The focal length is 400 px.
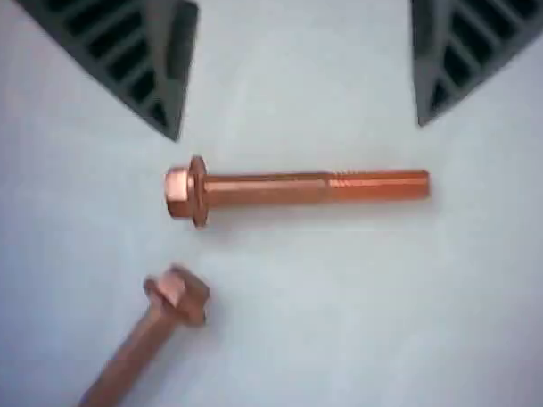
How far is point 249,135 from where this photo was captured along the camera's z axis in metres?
0.234

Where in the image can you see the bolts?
(292, 186)

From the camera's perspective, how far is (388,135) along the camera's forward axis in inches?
9.29

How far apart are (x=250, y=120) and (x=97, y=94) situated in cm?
8.6

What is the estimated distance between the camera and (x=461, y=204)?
241 millimetres

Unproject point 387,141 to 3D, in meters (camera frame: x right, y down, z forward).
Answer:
(0.067, -0.036, 0.236)

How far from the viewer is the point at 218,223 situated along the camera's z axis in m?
0.236

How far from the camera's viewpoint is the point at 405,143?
0.236 metres

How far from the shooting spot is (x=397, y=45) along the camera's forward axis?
228 mm

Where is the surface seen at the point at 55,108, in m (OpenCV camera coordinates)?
(-0.120, -0.053, 0.223)

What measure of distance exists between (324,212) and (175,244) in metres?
0.089

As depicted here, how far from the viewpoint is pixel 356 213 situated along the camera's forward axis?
0.239m

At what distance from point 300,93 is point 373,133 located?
0.048 meters

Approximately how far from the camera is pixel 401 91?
0.233 metres
